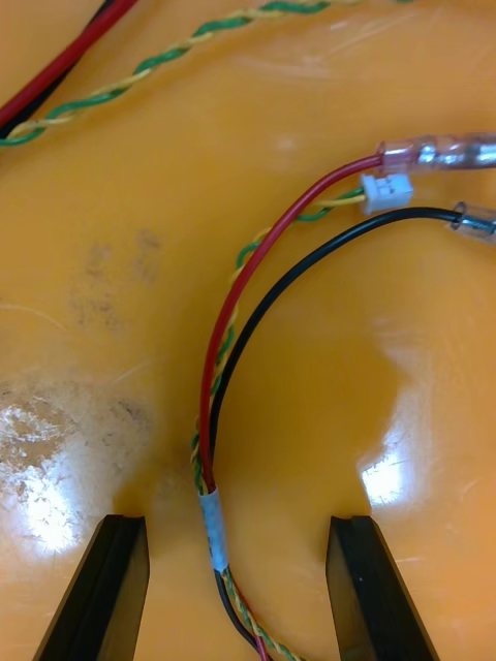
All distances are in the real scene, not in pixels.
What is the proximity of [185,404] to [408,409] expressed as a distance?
4.9 centimetres

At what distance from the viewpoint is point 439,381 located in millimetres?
86

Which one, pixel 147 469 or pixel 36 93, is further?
pixel 147 469

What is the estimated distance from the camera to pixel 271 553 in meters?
0.104

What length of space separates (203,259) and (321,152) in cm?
2.9

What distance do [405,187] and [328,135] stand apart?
0.63 inches

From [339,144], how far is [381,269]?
0.024m

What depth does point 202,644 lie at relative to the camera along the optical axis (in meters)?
0.118

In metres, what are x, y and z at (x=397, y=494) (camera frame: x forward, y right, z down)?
(0.097, 0.038, 0.039)

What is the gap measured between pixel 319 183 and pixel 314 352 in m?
0.033

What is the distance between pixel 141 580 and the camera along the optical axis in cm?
9.7

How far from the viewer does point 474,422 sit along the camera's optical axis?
0.089m

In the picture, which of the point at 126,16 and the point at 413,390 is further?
the point at 413,390

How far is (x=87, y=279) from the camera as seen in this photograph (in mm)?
80

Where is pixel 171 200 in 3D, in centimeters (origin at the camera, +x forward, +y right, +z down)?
(7.4, -1.2, -2.4)

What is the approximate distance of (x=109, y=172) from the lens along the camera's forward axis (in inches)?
2.86

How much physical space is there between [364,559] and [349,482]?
0.016m

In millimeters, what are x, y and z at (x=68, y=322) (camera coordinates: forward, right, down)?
(83, -35, -2)

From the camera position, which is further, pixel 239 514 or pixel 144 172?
pixel 239 514

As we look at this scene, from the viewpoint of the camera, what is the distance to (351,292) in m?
0.080

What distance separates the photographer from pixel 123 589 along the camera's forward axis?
8.2 cm
